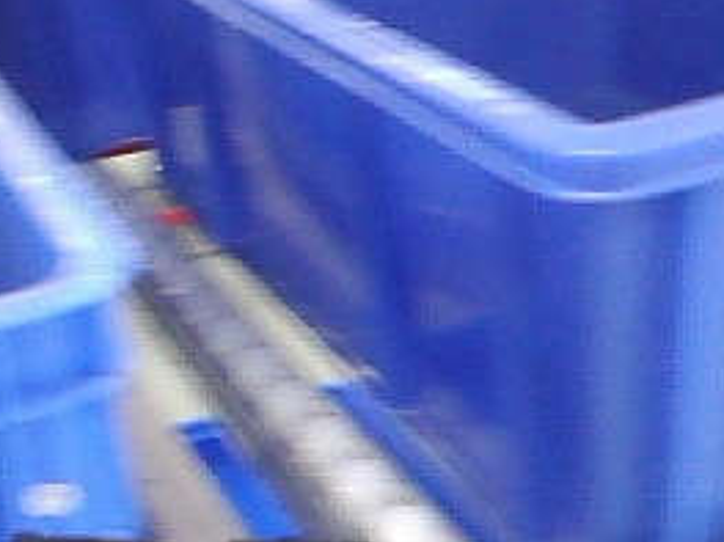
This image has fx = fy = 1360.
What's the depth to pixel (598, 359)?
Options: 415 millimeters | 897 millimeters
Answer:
415 millimeters
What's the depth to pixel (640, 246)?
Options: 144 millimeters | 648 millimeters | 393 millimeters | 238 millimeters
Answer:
393 millimeters
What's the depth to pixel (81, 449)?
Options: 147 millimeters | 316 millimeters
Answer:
316 millimeters
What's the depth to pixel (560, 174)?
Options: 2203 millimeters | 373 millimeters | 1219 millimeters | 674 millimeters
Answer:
373 millimeters
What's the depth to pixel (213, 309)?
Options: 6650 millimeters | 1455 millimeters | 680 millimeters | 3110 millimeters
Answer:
680 millimeters
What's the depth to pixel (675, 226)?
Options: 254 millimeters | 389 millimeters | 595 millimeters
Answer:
389 millimeters
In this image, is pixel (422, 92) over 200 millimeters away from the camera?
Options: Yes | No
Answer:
Yes
